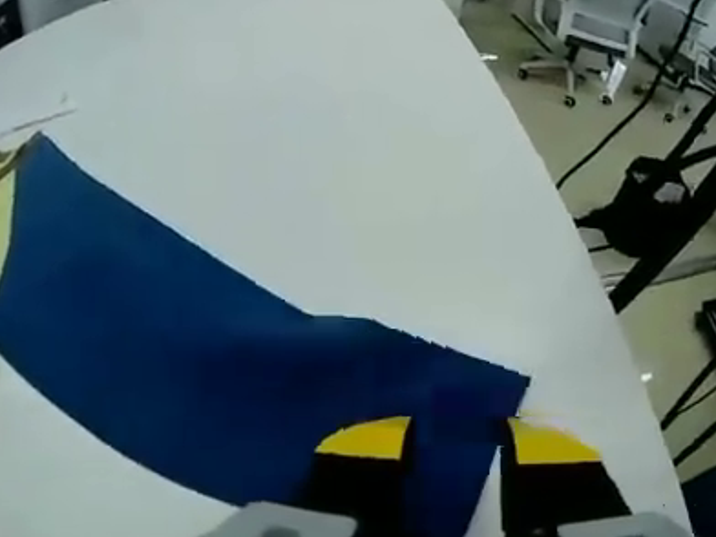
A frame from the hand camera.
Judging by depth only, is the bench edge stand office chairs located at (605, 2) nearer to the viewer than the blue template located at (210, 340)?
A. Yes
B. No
B.

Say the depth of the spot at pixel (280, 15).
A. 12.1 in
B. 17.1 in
B.

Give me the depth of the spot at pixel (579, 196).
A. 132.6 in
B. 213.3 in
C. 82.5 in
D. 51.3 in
D.

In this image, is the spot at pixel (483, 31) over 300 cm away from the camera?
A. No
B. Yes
A.

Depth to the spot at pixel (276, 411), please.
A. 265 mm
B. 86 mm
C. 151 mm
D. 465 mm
C.

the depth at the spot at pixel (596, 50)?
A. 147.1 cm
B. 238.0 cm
A.

